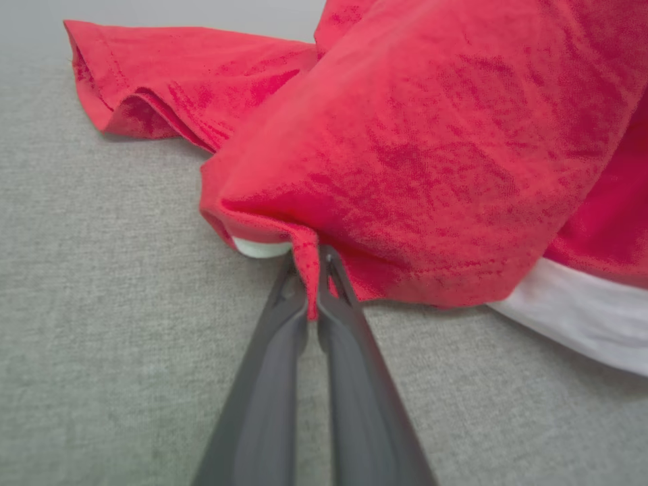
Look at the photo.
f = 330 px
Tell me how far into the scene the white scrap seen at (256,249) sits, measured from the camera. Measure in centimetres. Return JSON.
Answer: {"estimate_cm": 10.8}
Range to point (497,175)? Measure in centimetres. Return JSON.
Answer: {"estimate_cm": 9.6}
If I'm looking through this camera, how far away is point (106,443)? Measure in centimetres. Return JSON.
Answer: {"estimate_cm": 8.9}
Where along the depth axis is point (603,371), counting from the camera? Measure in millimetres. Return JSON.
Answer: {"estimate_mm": 126}
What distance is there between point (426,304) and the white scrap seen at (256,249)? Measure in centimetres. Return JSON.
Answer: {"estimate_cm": 6.9}
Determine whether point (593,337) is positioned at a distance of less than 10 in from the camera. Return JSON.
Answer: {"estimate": true}
